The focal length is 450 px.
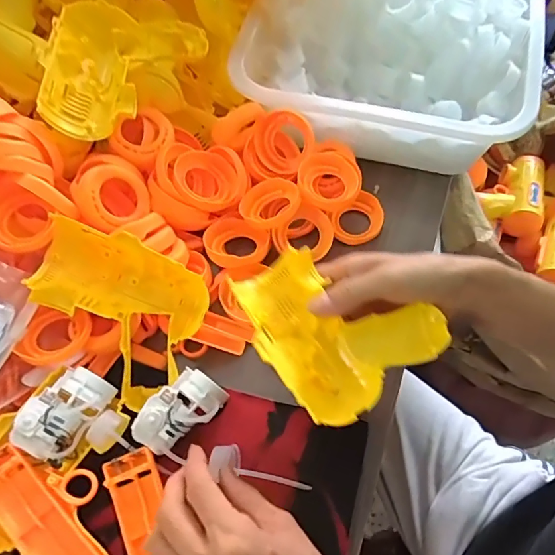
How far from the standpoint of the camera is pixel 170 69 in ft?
1.521

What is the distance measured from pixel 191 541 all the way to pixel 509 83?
48.5 centimetres

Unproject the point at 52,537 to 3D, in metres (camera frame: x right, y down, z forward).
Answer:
(-0.154, 0.182, 0.317)

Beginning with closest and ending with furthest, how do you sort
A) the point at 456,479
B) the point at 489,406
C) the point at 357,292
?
the point at 357,292 → the point at 456,479 → the point at 489,406

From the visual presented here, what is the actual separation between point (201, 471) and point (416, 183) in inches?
14.77

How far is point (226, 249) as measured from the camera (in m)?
0.460

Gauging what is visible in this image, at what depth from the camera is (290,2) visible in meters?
0.491

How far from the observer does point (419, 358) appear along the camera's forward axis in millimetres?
311

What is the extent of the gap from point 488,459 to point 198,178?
0.423 m

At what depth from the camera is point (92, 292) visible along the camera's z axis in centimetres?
39.1

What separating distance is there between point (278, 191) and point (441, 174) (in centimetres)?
18.0

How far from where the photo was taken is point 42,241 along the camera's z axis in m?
0.396

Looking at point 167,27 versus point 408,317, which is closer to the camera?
point 408,317

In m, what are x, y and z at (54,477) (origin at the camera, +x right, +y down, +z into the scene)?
(-0.158, 0.145, 0.332)

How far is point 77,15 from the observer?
45.3 cm

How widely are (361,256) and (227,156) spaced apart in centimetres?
19.2

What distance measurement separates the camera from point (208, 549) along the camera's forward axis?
0.245m

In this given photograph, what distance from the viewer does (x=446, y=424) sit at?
47.9 cm

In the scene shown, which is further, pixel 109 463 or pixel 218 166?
pixel 218 166

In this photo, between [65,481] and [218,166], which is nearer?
[65,481]

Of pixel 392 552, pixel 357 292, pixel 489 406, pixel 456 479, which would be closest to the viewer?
pixel 357 292

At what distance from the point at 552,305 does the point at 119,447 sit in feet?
1.143

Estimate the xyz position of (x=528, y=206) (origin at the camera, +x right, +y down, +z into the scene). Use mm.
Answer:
(377, -105, 655)
